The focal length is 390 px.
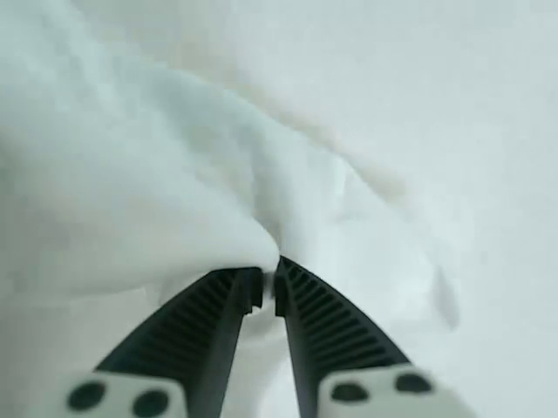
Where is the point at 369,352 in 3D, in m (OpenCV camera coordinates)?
(0.018, 0.032, 0.088)

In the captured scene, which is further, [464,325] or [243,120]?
[464,325]

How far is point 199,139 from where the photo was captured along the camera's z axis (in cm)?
14.6

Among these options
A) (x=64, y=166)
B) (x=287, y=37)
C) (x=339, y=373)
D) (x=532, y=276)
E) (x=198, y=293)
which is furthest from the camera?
(x=532, y=276)

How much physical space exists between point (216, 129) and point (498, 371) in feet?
0.642

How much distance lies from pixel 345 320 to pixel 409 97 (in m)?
0.114

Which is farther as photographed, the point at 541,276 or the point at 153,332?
the point at 541,276

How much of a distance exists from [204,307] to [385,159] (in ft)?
0.369

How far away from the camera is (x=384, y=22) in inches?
6.44

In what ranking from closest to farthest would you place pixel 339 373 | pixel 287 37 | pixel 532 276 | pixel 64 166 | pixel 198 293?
pixel 339 373
pixel 198 293
pixel 64 166
pixel 287 37
pixel 532 276

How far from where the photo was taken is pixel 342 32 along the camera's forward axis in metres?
0.164

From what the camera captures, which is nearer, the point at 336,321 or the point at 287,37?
the point at 336,321

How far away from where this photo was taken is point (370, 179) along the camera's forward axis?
183 millimetres

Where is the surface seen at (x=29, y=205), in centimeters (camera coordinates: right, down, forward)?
(-9.1, -0.1, 13.9)

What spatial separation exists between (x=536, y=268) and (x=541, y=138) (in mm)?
66

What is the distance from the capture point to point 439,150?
18.0cm

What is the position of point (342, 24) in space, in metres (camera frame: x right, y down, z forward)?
(0.022, -0.077, 0.163)

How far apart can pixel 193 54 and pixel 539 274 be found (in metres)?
0.196

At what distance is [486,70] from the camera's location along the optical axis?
0.560 feet

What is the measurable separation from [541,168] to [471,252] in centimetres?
5.0

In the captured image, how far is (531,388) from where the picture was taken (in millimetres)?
218

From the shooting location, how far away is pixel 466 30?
0.166m

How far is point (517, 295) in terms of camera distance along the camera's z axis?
0.202 m
